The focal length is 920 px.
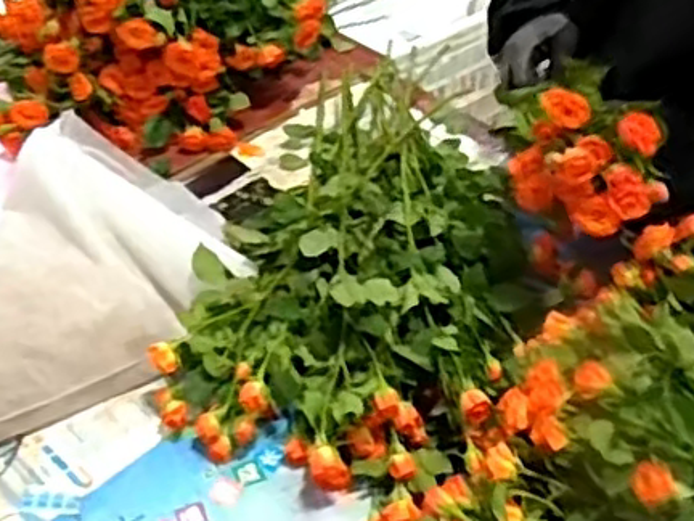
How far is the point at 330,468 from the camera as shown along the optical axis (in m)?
0.702

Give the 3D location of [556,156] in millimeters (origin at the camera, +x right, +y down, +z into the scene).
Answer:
(157, -78, 694)

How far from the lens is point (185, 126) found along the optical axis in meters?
1.068

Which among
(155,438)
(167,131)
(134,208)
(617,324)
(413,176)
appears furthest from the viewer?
(167,131)

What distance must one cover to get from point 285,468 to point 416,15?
180.3 cm

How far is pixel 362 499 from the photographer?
2.409 ft

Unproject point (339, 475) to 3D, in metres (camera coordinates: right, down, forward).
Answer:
(-0.006, 0.166, 0.711)

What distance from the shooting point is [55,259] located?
822mm

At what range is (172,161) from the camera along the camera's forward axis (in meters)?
1.069

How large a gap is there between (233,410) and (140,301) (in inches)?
5.56

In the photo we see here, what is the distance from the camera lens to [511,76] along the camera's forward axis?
95.7 cm

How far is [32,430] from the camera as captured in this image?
760 millimetres

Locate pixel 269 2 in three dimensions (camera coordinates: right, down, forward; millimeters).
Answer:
(-90, -297, 1058)

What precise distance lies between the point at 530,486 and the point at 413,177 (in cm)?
39.3

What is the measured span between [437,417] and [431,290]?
118 millimetres

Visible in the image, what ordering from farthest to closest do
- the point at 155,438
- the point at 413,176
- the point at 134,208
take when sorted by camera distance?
the point at 413,176 → the point at 134,208 → the point at 155,438

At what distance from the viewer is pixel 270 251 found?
0.873m

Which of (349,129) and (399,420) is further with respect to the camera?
(349,129)

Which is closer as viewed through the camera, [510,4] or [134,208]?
[134,208]

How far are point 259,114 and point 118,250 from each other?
0.387 m

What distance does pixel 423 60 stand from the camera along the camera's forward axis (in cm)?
118.1

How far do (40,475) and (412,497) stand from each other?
0.303 m
